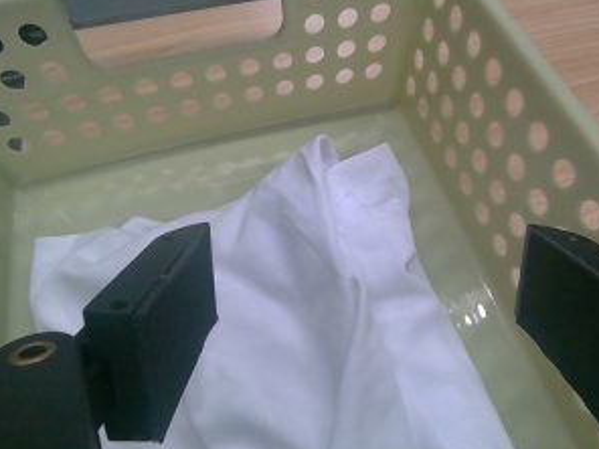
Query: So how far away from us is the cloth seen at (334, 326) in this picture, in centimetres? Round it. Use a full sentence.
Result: The cloth seen at (334, 326) sits 14 centimetres from the camera.
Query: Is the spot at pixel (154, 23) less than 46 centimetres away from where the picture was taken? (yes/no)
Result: Yes.
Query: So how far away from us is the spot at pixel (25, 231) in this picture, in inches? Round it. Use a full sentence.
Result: The spot at pixel (25, 231) appears at a camera distance of 8 inches.
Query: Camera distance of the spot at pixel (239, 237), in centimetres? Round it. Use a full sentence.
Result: Along the camera's viewing axis, the spot at pixel (239, 237) is 16 centimetres out.
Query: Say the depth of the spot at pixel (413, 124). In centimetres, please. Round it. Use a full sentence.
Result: Seen from the camera, the spot at pixel (413, 124) lies at a depth of 22 centimetres.
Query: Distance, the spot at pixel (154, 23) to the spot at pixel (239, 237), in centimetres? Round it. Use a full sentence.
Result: The real-world distance between the spot at pixel (154, 23) and the spot at pixel (239, 237) is approximately 18 centimetres.
